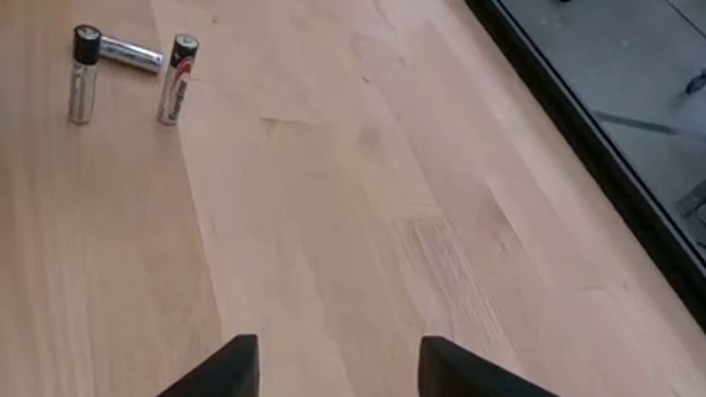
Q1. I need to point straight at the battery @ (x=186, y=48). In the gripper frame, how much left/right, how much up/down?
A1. left: 5.3cm and up: 5.7cm

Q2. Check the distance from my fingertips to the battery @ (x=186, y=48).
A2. approx. 16.3cm

